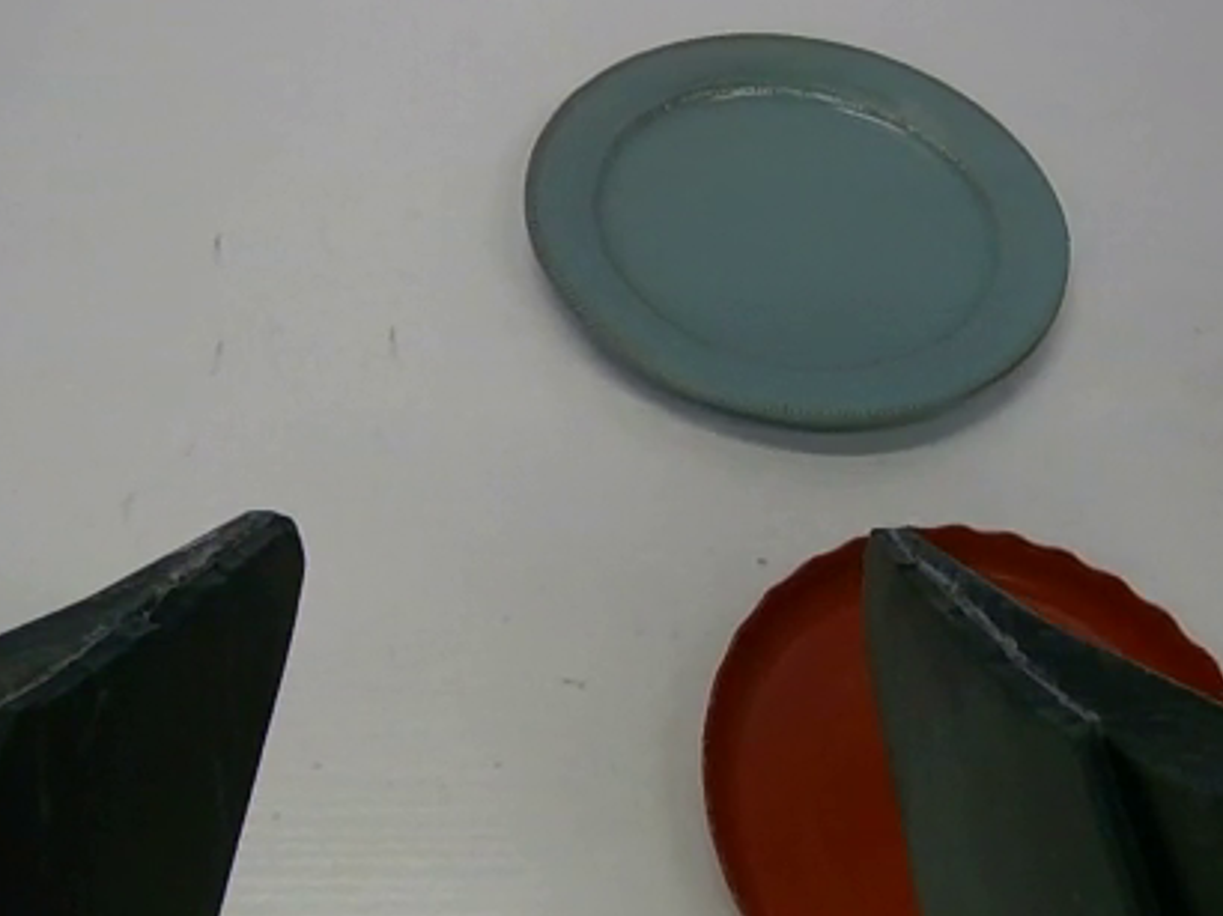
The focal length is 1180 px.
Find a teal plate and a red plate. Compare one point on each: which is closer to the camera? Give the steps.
Teal plate: pixel (788, 228), depth: about 47.8 cm
Red plate: pixel (803, 813), depth: about 34.1 cm
Comparison: 34.1 < 47.8
Closer to the camera: red plate
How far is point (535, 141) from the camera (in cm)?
51.0
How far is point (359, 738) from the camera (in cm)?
34.8
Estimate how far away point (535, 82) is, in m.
0.54
